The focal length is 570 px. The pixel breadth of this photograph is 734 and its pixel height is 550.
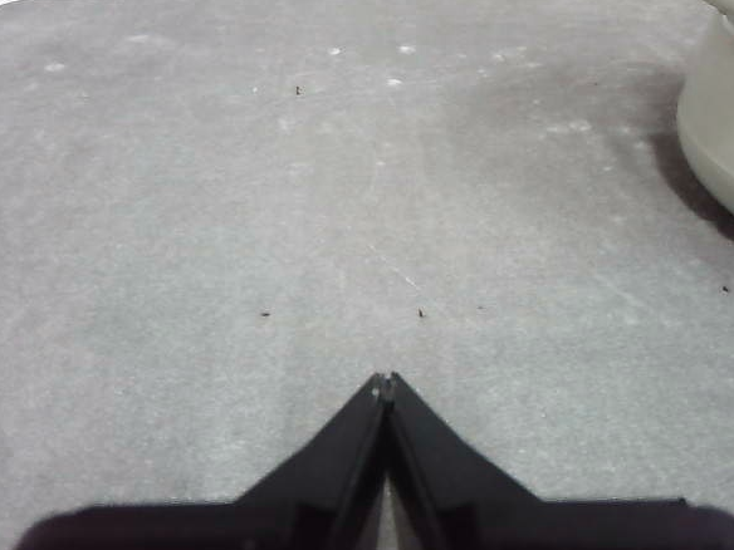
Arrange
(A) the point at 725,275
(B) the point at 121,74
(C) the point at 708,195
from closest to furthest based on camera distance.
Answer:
(A) the point at 725,275 < (C) the point at 708,195 < (B) the point at 121,74

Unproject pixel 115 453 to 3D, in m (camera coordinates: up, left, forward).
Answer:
(-0.067, 0.093, 0.216)

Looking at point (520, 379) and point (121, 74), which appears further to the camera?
point (121, 74)

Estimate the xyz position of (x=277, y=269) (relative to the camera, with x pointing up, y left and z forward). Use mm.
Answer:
(3, 46, 291)

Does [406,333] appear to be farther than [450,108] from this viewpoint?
No

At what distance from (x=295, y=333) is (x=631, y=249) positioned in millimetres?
179

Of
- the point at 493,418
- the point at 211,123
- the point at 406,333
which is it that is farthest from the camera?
the point at 211,123

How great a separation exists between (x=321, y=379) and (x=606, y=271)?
0.153m

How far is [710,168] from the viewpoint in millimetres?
296

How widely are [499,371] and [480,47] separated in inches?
14.28

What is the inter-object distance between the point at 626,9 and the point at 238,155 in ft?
1.438

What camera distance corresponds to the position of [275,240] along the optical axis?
1.014 feet

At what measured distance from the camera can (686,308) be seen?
26.3cm

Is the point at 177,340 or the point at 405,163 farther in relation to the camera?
the point at 405,163

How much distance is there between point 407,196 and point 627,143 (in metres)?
0.159

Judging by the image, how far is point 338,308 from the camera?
26.9 cm

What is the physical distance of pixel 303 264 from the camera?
0.293 metres

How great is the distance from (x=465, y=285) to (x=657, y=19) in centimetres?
43.5

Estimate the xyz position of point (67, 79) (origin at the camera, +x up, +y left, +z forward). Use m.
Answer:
(0.158, 0.241, 0.471)

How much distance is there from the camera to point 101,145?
38.9 cm

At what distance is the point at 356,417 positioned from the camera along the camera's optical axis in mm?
104

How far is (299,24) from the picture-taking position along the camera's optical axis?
0.559 m

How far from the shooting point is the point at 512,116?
40.8cm
